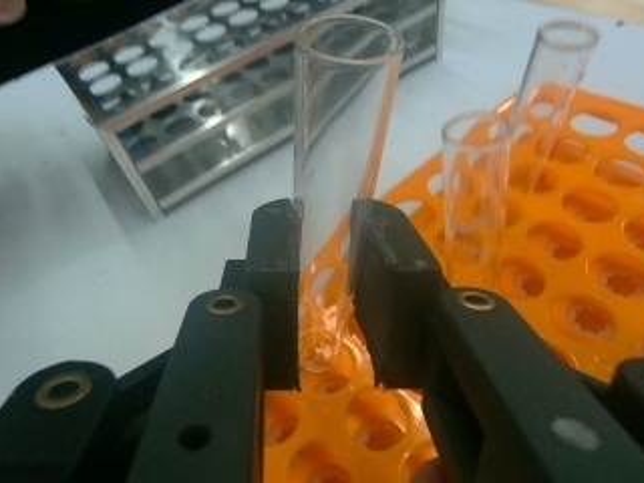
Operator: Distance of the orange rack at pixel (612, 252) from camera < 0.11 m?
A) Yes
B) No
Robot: B) No
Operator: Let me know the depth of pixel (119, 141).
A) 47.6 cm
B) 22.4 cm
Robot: B) 22.4 cm
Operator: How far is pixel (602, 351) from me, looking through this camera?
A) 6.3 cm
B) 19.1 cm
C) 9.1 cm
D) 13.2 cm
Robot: D) 13.2 cm
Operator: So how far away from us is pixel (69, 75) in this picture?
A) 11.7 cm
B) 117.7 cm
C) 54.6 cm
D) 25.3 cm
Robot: D) 25.3 cm
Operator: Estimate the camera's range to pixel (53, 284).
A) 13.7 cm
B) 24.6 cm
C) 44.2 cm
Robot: B) 24.6 cm
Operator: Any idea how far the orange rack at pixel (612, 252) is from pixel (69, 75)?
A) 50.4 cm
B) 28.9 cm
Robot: B) 28.9 cm
